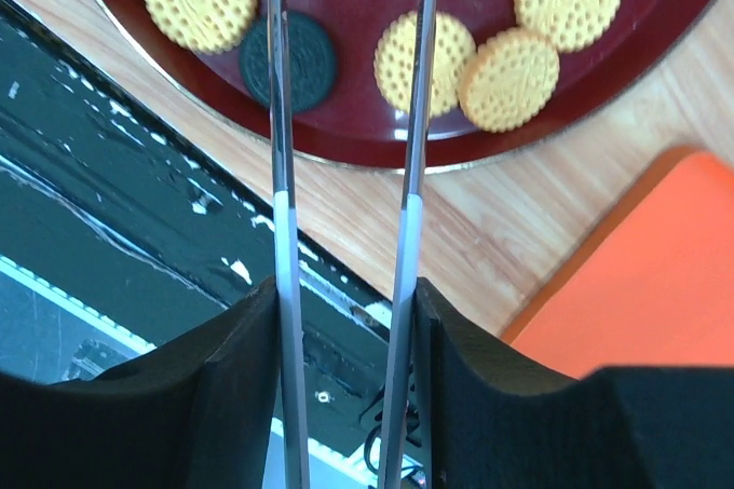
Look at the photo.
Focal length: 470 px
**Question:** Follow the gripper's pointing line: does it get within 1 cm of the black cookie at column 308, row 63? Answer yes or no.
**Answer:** No.

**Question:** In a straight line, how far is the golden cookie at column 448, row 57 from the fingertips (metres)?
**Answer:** The gap is 0.125 m.

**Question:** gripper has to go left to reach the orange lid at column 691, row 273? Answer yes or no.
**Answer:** No.

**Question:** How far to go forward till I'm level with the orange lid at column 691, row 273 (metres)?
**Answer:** About 0.083 m along the axis.

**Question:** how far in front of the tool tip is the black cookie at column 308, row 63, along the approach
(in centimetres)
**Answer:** Still 11.4 cm.

